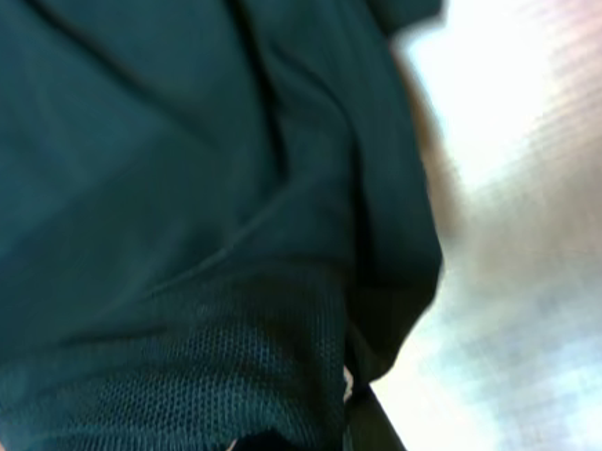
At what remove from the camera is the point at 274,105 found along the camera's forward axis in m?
0.211

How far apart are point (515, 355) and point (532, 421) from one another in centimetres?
3.6

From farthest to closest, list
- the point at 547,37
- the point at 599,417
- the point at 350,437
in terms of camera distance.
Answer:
the point at 599,417 > the point at 547,37 > the point at 350,437

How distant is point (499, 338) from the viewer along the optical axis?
0.210m

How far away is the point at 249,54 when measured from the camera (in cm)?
21.0

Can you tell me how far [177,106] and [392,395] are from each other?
0.608 ft

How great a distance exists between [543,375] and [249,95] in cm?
19.1

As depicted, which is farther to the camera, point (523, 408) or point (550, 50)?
point (523, 408)

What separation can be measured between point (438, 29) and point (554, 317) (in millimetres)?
140

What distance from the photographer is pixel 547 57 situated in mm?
180

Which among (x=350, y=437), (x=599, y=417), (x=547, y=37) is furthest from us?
(x=599, y=417)

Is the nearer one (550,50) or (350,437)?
(350,437)

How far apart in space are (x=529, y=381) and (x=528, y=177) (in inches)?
3.86

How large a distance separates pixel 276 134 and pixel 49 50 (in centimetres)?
13.6

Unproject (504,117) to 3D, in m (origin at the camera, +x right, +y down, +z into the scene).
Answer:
(0.088, -0.047, 0.191)

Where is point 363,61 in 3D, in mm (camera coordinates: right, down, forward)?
(28, -72, 195)

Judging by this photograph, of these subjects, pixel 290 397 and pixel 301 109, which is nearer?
pixel 290 397

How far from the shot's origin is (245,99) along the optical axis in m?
0.208

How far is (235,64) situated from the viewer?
0.209 meters

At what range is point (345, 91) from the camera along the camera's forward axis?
0.198 meters

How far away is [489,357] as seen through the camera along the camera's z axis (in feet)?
0.702

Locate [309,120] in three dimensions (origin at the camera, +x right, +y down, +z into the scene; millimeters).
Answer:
(4, -48, 205)

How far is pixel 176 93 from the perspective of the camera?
0.717ft
